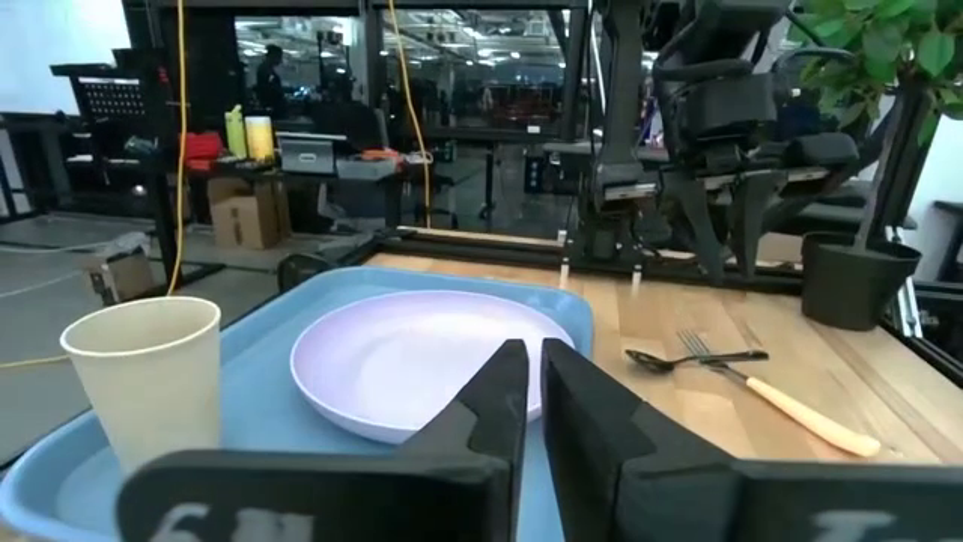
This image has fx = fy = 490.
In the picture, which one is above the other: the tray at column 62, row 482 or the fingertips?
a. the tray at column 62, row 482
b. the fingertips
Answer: b.
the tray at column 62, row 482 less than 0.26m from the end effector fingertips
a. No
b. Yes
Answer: a.
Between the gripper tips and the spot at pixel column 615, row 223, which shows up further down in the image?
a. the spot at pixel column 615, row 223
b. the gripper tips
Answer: b.
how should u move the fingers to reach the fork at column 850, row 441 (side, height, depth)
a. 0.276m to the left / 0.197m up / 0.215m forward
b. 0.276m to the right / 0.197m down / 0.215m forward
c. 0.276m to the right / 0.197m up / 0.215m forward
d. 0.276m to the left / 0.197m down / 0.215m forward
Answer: b.
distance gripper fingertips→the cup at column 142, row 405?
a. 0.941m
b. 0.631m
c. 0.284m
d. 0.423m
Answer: c.
